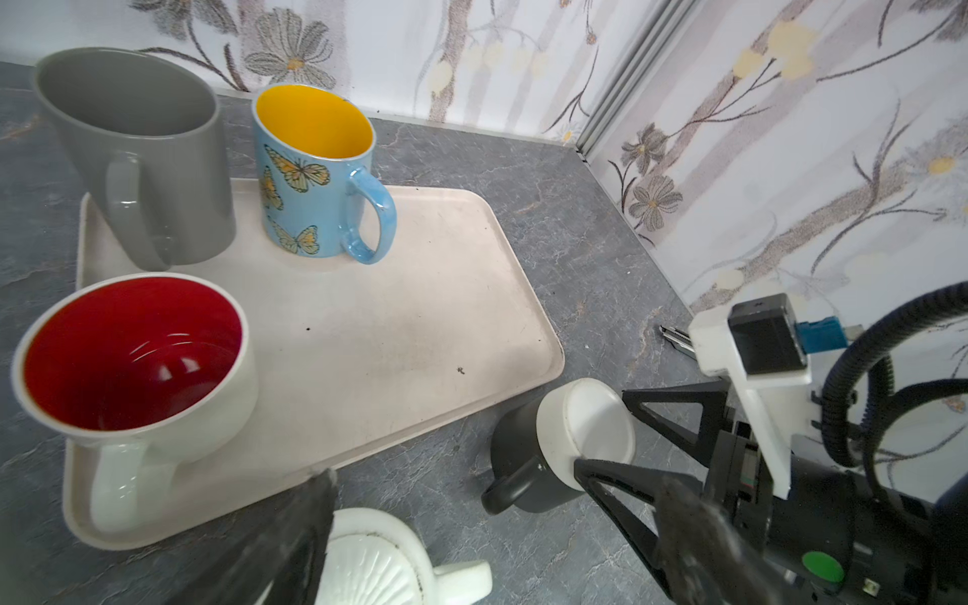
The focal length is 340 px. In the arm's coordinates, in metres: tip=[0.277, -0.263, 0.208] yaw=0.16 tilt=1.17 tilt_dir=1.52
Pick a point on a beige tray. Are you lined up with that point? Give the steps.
Beige tray: pixel (401, 343)
Where the gripper would land if lowered straight down: (395, 533)
Offset right in the image ≈ 0.000 m
Offset up in the image ≈ 0.148 m
Image right, in the arm's axes = (cos(yaw), sin(yaw)) = (cos(0.16), sin(0.16)) = (0.987, 0.159)
Image up, in the arm's axes = (-sin(yaw), cos(yaw)) = (-0.159, 0.987)
Move = offset right * image right + offset up * image up = 0.000 * (0.987, 0.159) + 0.148 * (-0.159, 0.987) = (-0.024, 0.146) m
Goal = tip + move = (0.277, -0.263) + (-0.024, 0.146) = (0.253, -0.117) m
Distance to move = sqrt((-0.024)^2 + 0.146^2) = 0.148 m
Lined up (within 0.02 m)? 0.148 >= 0.02, so no
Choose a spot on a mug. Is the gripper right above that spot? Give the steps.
Mug: pixel (132, 112)
Where the gripper would land if lowered straight down: (395, 533)
Offset right in the image ≈ -0.216 m
Offset up in the image ≈ 0.218 m
Image right, in the arm's axes = (cos(yaw), sin(yaw)) = (cos(0.16), sin(0.16)) = (0.987, 0.159)
Image up, in the arm's axes = (-sin(yaw), cos(yaw)) = (-0.159, 0.987)
Move = offset right * image right + offset up * image up = -0.216 * (0.987, 0.159) + 0.218 * (-0.159, 0.987) = (-0.248, 0.181) m
Goal = tip + move = (0.277, -0.263) + (-0.248, 0.181) = (0.029, -0.082) m
Distance to move = sqrt((-0.248)^2 + 0.181^2) = 0.307 m
Lined up (within 0.02 m)? 0.307 >= 0.02, so no
